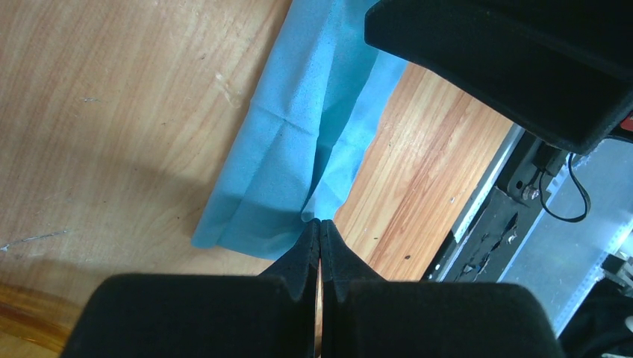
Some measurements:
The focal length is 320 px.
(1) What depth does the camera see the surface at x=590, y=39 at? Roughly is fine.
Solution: About 3 inches
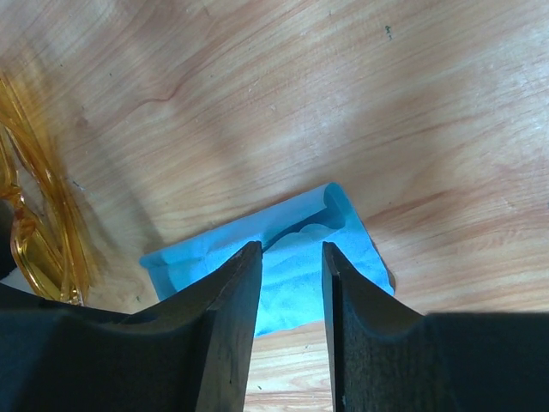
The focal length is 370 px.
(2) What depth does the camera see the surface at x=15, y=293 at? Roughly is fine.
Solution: About 6 inches
